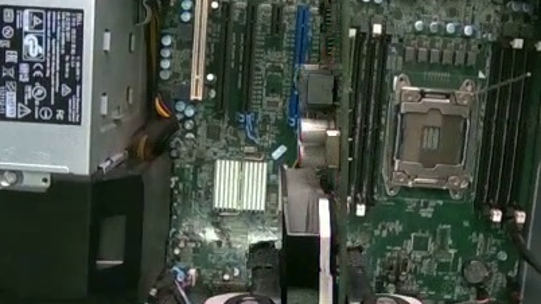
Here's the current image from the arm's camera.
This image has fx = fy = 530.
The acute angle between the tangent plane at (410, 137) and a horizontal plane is 2°.
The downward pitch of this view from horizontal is 81°.
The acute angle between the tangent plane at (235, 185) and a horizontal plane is 3°.
